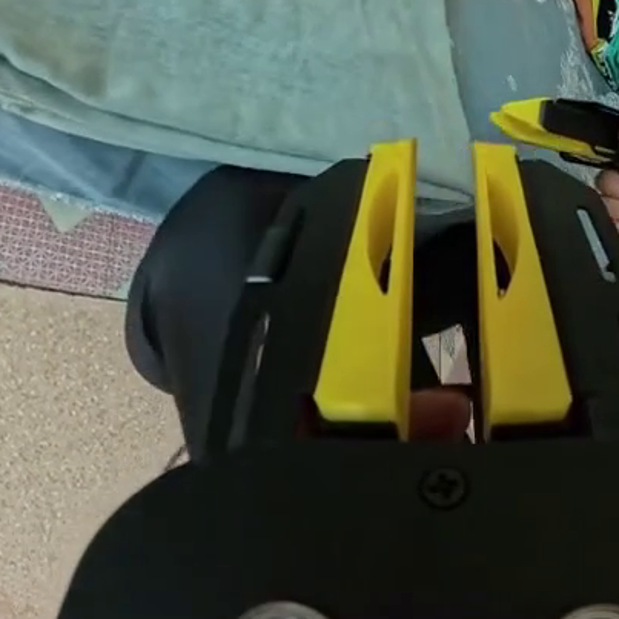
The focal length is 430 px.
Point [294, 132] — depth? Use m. approx. 0.218 m
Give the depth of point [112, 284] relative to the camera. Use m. approx. 0.724 m
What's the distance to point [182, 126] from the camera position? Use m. approx. 0.185 m
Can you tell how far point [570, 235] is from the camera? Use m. approx. 0.079 m
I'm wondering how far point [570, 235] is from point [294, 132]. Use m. approx. 0.172 m
